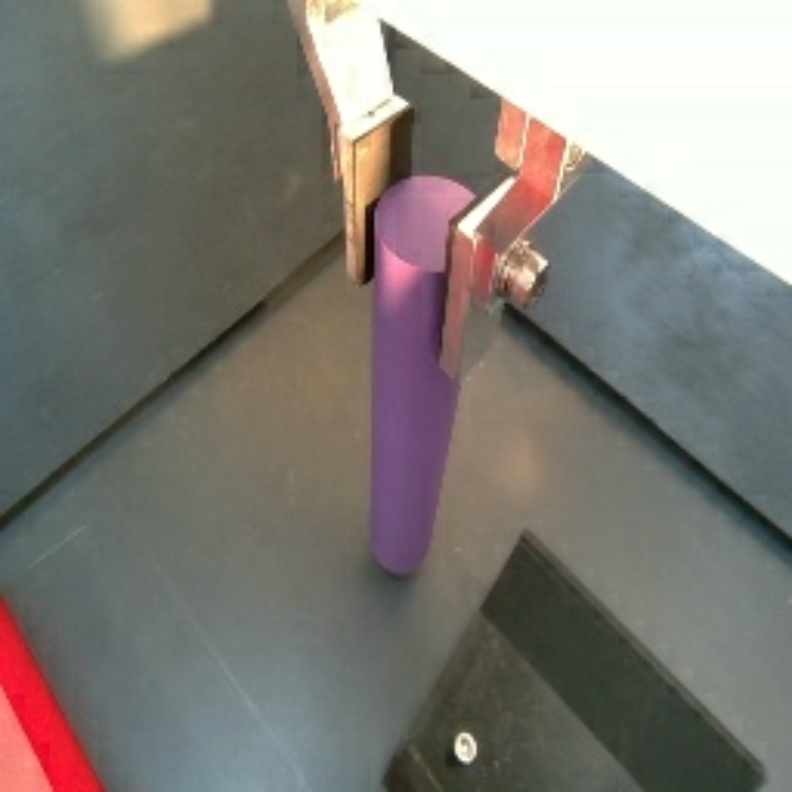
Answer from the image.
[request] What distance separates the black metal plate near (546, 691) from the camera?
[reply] Approx. 23.4cm.
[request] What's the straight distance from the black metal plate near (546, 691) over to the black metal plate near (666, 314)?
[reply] Approx. 18.9cm.
